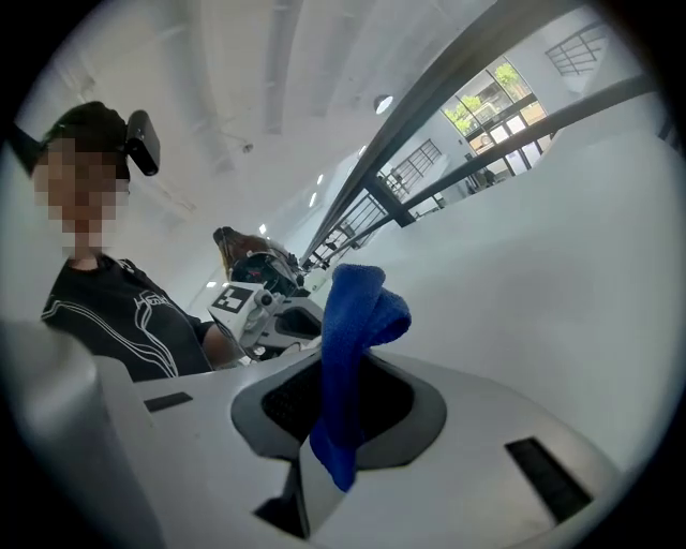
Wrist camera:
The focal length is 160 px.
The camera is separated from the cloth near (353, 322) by 3.7 inches.
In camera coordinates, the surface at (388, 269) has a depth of 16.0 inches.
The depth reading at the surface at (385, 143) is 16.6 inches.
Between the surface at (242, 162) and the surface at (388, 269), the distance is 168.7 inches.
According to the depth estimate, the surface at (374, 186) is 23.9 inches from the camera.
